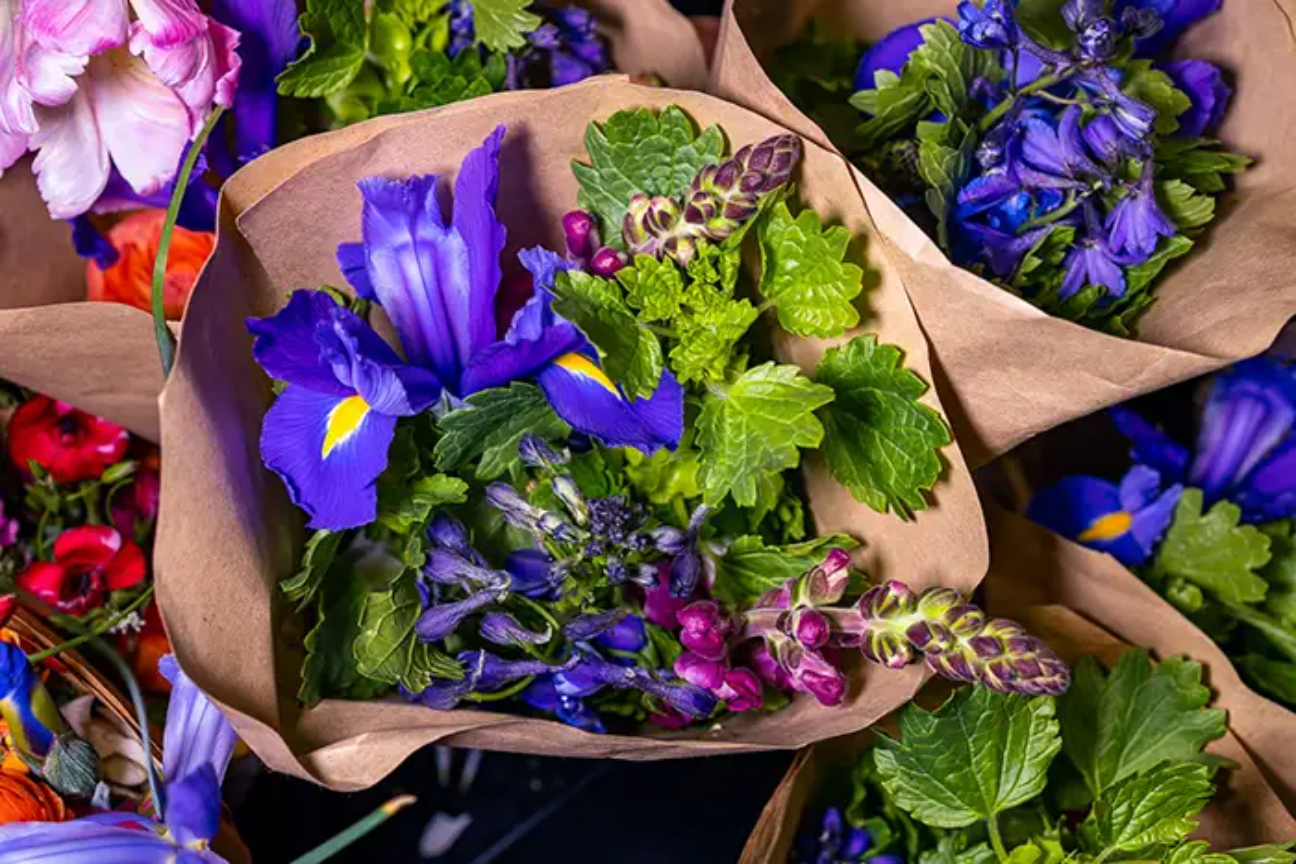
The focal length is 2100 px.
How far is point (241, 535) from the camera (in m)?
0.51
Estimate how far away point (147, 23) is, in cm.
51.7
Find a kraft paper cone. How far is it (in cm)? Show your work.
Position in the image: (261, 522)
Opposite edges: (167, 456), (934, 406)
Size in the image = √((934 - 167)² + (456 - 406)²) = 769 px
Physical size ≈ 18.9 cm
Distance from the camera = focal length · physical size / size in the image = 2100 · 18.9 / 769 = 51.6 cm
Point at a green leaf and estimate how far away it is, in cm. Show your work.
Position in the image: (969, 757)
Opposite edges: (884, 785), (1056, 728)
Size in the image = √((1056 - 884)² + (785 - 728)²) = 181 px
Physical size ≈ 4.7 cm
Distance from the camera = focal length · physical size / size in the image = 2100 · 4.7 / 181 = 54.5 cm
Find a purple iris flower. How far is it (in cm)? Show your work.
Position in the image: (334, 406)
Opposite edges: (321, 293), (347, 526)
Size in the image = √((347 - 321)² + (526 - 293)²) = 234 px
Physical size ≈ 5.5 cm
Distance from the camera = focal length · physical size / size in the image = 2100 · 5.5 / 234 = 49.4 cm
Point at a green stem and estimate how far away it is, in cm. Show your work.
Position in the image: (165, 245)
Opposite edges: (163, 376), (211, 111)
Size in the image = √((211 - 163)² + (376 - 111)²) = 269 px
Physical size ≈ 6.5 cm
Distance from the camera = focal length · physical size / size in the image = 2100 · 6.5 / 269 = 50.7 cm
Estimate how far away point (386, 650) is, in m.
0.51
